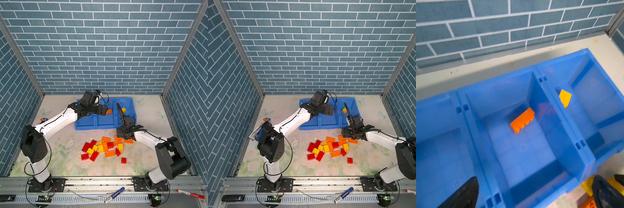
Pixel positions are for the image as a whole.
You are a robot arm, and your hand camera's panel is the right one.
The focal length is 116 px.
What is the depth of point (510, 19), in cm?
32.3
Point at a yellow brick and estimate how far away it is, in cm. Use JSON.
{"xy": [565, 98], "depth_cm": 32.9}
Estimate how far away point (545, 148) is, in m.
0.29
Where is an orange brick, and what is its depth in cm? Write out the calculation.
Pixel: (522, 119)
Edge pixels: (512, 129), (533, 111)
Apparent size = √((533 - 512)² + (129 - 111)²) = 28 px
Actual size ≈ 6.3 cm
Distance from the camera = focal length · actual size / apparent size = 116 · 6.3 / 28 = 26.1 cm
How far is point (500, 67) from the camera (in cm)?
35.8
